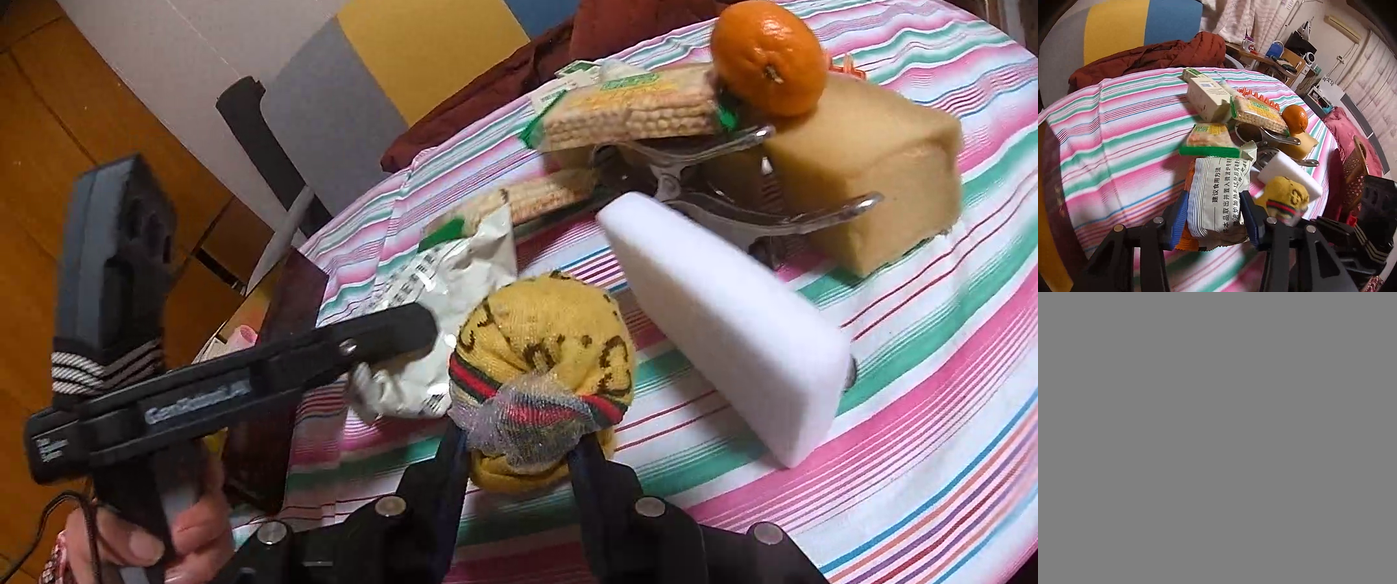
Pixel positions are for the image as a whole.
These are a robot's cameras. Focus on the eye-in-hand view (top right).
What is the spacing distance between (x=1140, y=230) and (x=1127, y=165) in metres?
0.114

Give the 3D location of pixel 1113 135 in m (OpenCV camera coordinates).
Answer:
(-0.154, -0.032, 0.166)

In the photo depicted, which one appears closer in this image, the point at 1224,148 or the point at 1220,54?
the point at 1224,148

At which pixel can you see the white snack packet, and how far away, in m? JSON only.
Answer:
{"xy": [1220, 197], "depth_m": 0.103}

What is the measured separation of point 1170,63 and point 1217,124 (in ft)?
1.629

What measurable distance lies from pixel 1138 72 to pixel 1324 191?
579 millimetres

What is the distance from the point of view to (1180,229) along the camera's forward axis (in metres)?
0.079

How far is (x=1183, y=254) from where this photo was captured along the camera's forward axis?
4.62 inches

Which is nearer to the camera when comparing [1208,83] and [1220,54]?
[1208,83]

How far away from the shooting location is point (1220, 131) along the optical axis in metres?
0.178

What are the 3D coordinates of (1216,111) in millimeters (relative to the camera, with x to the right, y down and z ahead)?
(4, -73, 215)

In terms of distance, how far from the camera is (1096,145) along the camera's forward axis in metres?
0.149

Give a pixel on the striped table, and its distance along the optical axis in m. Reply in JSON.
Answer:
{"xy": [1116, 134], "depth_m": 0.169}

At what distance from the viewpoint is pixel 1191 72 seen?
0.953 feet

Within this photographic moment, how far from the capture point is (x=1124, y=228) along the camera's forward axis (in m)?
0.062

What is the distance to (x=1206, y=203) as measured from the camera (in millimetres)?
102

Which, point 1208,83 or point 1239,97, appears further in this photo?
point 1208,83

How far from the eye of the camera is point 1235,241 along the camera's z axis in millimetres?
93

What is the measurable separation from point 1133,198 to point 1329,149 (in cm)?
59.2
